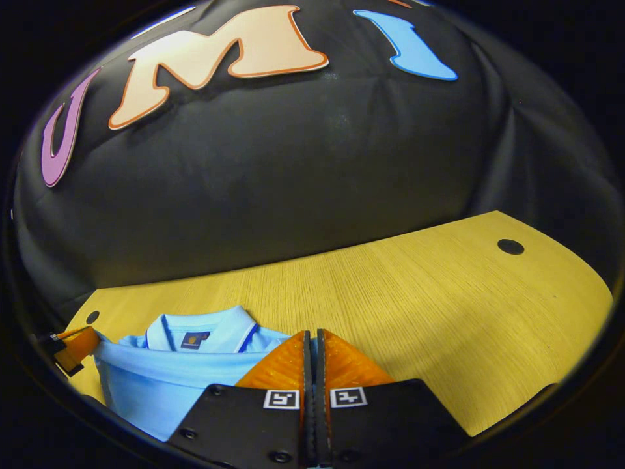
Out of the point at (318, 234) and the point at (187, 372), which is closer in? The point at (187, 372)
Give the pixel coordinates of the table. (451, 312)
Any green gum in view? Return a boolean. False
